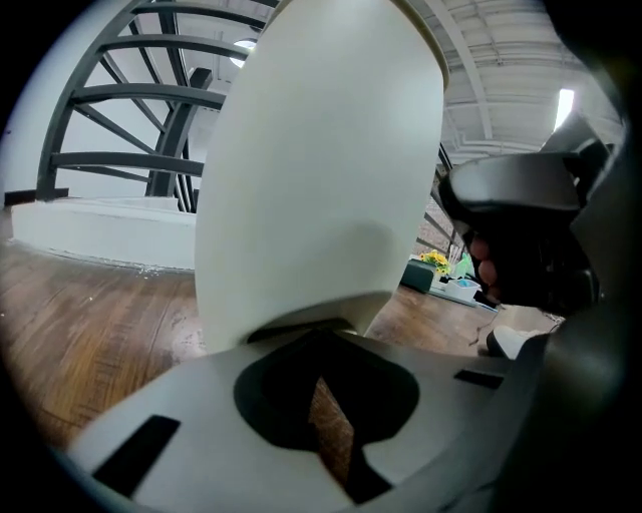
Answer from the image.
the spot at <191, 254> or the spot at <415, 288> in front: the spot at <191, 254>
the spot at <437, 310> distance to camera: 40.7 centimeters
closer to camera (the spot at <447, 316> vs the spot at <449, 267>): the spot at <447, 316>
